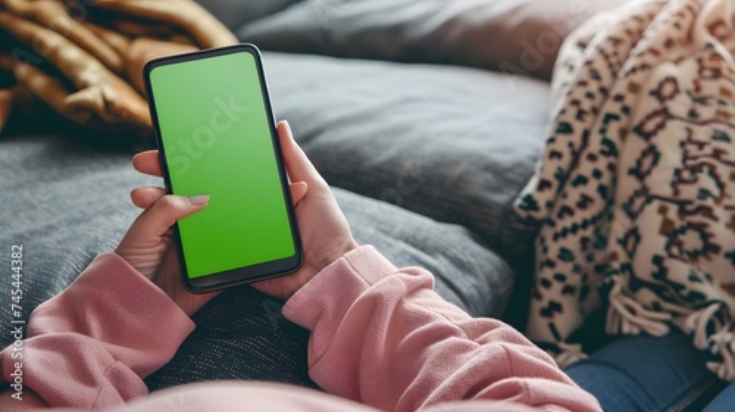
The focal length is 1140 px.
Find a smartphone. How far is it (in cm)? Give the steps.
Position in the image: (224, 165)
Edge pixels: (197, 53), (247, 280)
Size in the image = sqrt((247 - 197)^2 + (280 - 53)^2) = 232 px
Actual size: about 14.8 cm
Distance = focal length * actual size / size in the image = 1140 * 14.8 / 232 = 72.7 cm
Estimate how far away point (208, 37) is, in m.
1.07
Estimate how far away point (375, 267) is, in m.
0.70
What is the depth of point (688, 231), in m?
0.83
